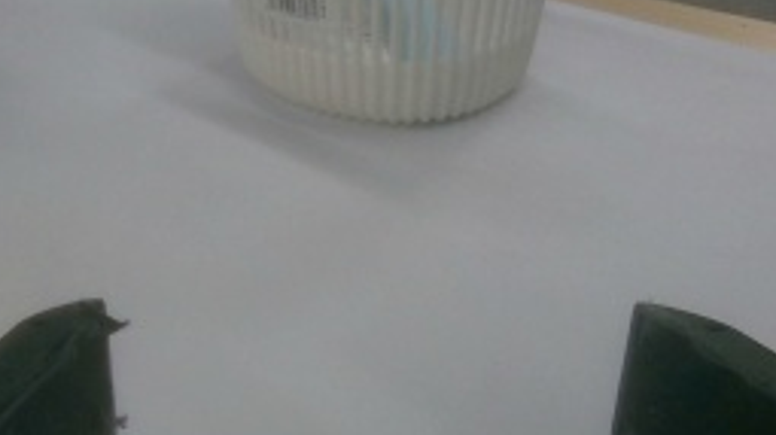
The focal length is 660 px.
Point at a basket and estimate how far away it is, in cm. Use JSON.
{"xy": [391, 10], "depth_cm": 25.7}
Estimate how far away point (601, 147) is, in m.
0.280
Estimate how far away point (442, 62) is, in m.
0.273
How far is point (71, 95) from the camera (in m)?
0.337
